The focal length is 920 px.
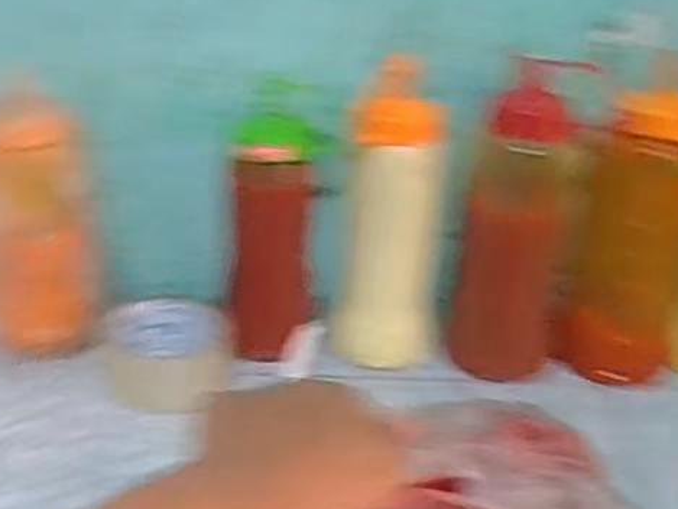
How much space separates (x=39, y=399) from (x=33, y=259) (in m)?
0.10

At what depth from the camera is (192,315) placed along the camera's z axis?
67.6 cm

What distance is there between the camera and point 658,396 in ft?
2.21

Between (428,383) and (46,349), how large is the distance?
28.0 centimetres

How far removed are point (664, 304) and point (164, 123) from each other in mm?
391

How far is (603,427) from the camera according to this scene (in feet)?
2.14

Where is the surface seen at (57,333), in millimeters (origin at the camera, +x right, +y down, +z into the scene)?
(-206, 57, 662)

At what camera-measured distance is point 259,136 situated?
2.115 ft

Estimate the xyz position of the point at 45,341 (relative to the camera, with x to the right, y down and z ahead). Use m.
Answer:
(-0.214, 0.064, 0.660)

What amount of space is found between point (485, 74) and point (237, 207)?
19.7 cm

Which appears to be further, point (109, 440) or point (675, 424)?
point (675, 424)

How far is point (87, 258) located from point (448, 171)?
0.27 meters

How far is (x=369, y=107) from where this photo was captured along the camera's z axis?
1.989 ft

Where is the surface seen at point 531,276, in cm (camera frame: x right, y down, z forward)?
(14.0, 1.6, 67.4)

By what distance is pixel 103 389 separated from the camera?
0.64 meters

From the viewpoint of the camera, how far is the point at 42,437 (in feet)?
1.97

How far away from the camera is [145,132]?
68.3 cm

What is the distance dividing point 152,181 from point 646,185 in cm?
36.3

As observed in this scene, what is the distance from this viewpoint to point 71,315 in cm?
66.3
